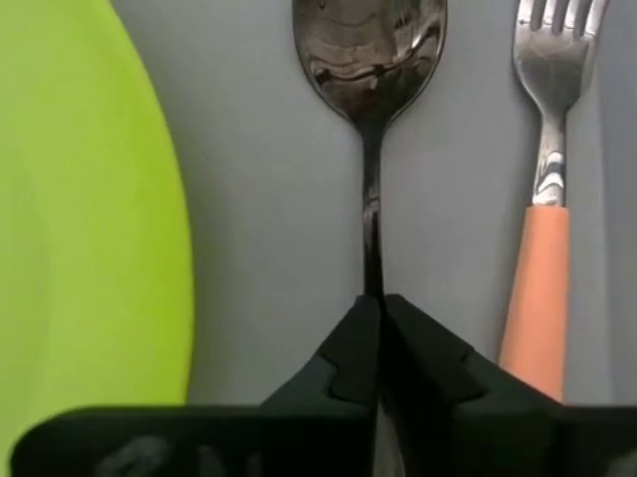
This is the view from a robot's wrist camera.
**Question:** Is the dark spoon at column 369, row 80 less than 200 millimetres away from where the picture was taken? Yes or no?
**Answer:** yes

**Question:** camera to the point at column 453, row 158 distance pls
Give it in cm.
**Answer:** 11.7 centimetres

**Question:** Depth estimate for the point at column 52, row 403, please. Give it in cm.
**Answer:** 11.2 centimetres

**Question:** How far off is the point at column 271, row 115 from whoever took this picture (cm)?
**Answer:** 12.0 centimetres

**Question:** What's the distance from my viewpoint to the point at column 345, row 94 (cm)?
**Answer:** 11.3 centimetres

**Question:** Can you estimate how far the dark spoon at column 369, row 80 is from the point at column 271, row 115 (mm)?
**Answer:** 29 millimetres

